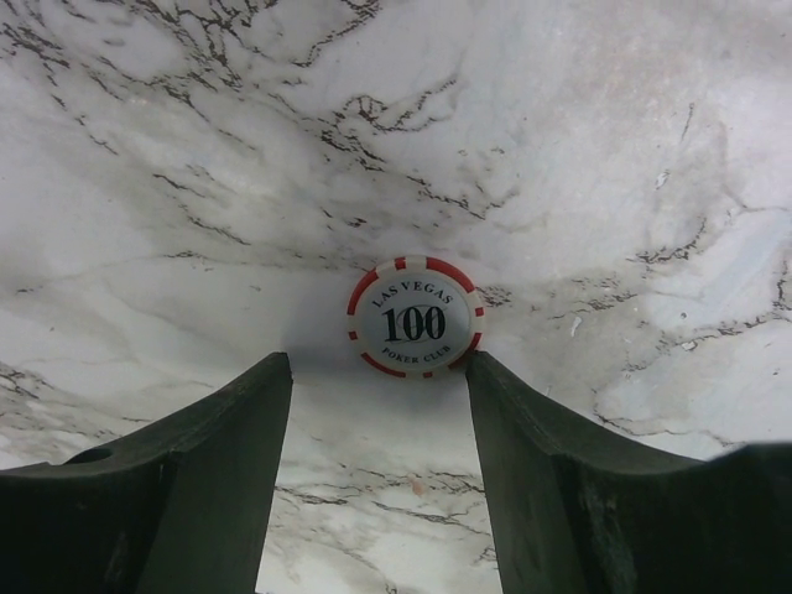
Is the red-and-white chip at 416,309 left or right of the robot hand?
[a] right [b] left
[a]
What's the depth to the red-and-white chip at 416,309?
[a] 6 inches [b] 9 inches [c] 13 inches [d] 4 inches
[a]
